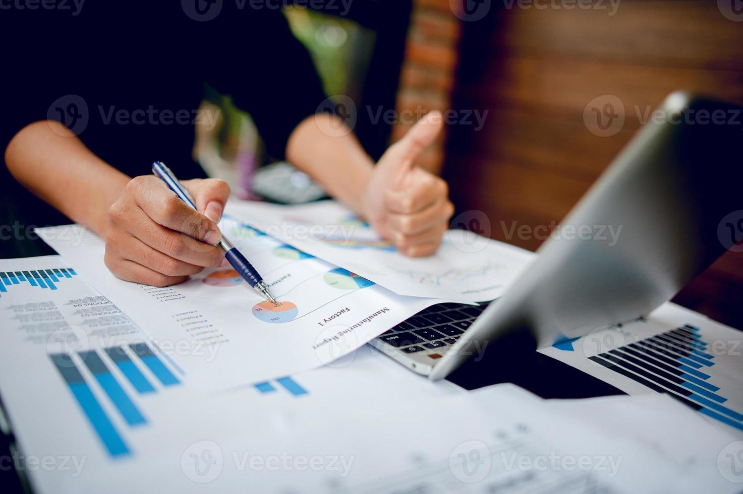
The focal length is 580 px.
What's the biggest dimension of the paper document near x=240, y=313?
A) 0.147 meters
B) 0.273 meters
C) 0.506 meters
D) 0.079 meters
B
I want to know how far the pen near x=224, y=241 is from the camera.
A) 0.095 meters
B) 0.432 meters
C) 0.922 meters
D) 0.202 meters
B
How long is the pen near x=224, y=241 from one end to the other?
A) 0.227 meters
B) 0.082 meters
C) 0.378 meters
D) 0.137 meters
D
Measure how far the pen near x=224, y=241 and the paper document near x=240, y=313 are from each other.
A) 0.070 meters
B) 0.148 meters
A
I'd like the distance from the camera to the paper document near x=240, y=313.
A) 0.681 meters
B) 0.387 meters
B
